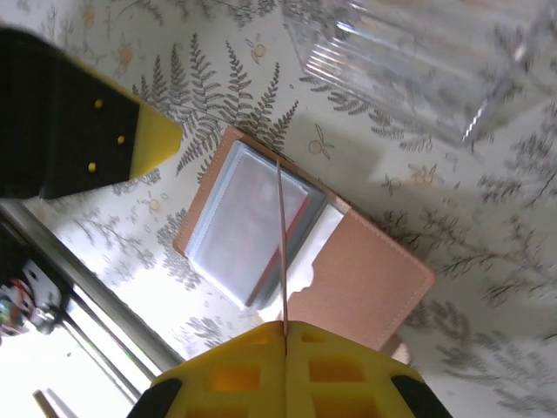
**How far forward until the jaws are level with the card holder @ x=368, y=282, in m?**
0.077

**Gripper aimed at the card holder @ x=368, y=282, within 0.03 m? Write 1 for yes and 0 for no.**
0

